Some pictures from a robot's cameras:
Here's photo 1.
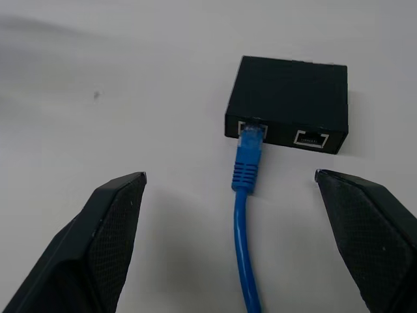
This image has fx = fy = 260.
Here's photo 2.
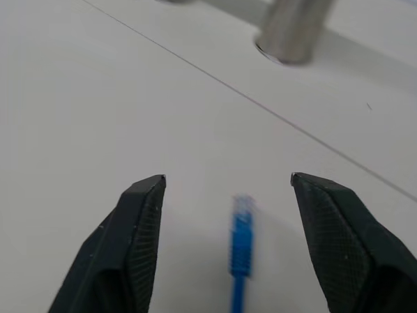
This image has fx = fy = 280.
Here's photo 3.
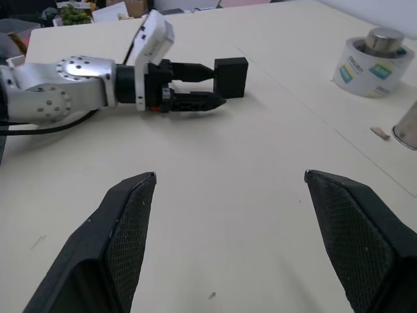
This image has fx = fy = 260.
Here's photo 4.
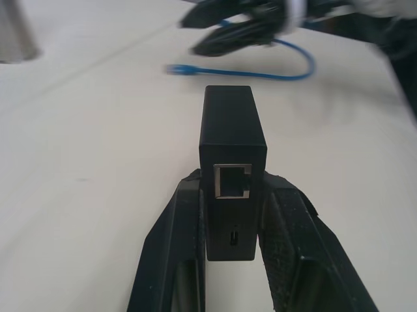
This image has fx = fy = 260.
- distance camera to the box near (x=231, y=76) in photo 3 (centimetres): 35.7
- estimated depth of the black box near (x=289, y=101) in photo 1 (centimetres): 12.8
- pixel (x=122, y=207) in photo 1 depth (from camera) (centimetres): 7.5
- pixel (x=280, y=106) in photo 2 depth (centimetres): 22.9
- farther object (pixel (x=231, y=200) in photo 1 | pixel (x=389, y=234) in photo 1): pixel (x=231, y=200) in photo 1
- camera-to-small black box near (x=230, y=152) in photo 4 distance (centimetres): 7.5
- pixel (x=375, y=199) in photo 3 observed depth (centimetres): 7.1
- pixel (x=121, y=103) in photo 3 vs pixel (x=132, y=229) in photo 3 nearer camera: pixel (x=132, y=229) in photo 3
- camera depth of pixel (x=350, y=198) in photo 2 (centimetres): 7.5
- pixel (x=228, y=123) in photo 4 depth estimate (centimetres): 8.3
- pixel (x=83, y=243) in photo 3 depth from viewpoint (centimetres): 6.0
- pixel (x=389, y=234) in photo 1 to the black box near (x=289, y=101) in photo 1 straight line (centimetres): 8.2
